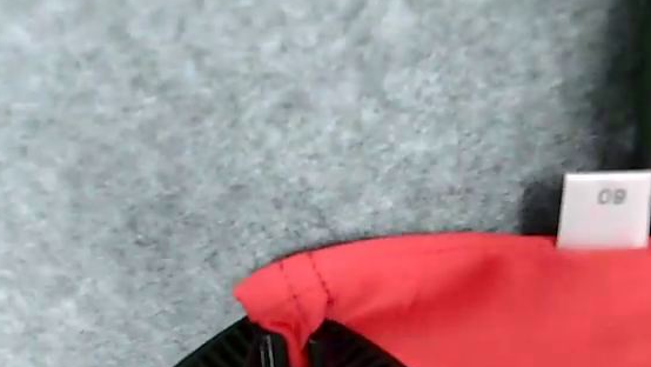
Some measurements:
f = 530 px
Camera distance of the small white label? The small white label appears at a camera distance of 4.0 inches.
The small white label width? The true width of the small white label is 0.6 inches.
